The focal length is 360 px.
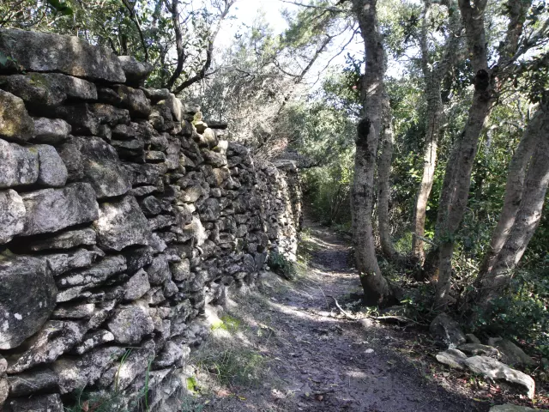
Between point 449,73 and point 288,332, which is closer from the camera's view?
point 288,332

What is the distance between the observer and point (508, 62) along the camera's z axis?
4.02 meters

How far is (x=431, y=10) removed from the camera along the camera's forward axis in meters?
11.0

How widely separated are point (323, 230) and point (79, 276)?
53.6ft

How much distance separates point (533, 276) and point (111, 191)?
15.9 ft

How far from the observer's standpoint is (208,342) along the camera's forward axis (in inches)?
154

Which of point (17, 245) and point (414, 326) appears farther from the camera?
point (414, 326)

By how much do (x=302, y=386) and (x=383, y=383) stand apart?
908 mm

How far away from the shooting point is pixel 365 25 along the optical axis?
5883 mm

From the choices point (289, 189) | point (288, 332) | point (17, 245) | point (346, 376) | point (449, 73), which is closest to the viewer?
point (17, 245)

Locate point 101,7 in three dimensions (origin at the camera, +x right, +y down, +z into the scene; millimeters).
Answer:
(-2734, -3141, 5719)

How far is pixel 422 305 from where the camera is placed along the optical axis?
18.0 feet

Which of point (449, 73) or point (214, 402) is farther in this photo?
point (449, 73)

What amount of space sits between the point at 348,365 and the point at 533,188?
3.13m

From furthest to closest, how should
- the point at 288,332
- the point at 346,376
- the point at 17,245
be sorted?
the point at 288,332 > the point at 346,376 > the point at 17,245

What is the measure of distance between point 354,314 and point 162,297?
3.75m

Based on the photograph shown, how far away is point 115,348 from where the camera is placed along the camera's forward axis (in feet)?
7.46

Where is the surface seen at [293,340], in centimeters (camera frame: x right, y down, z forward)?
(27, 184, 496)

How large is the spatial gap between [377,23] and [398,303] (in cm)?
465

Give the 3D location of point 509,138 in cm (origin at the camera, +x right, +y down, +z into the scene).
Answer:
(609, -174, 934)

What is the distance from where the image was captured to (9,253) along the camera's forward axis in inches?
70.0

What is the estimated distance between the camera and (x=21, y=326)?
1662mm

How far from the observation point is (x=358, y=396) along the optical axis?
376cm
